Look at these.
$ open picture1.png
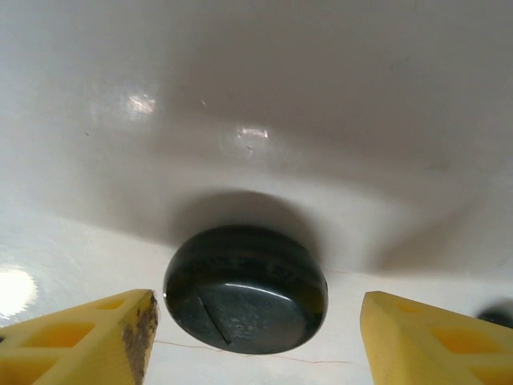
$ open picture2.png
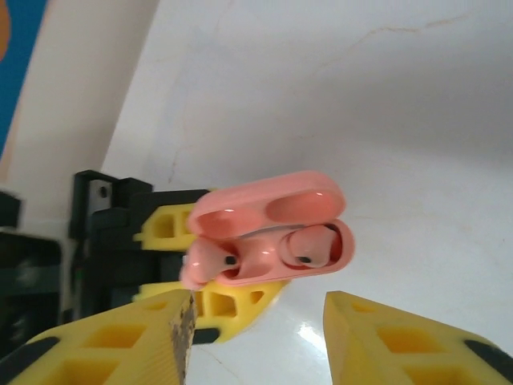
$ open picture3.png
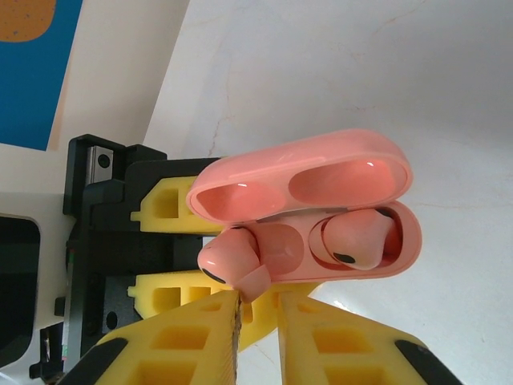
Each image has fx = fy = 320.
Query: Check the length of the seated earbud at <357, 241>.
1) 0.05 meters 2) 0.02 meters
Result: 2) 0.02 meters
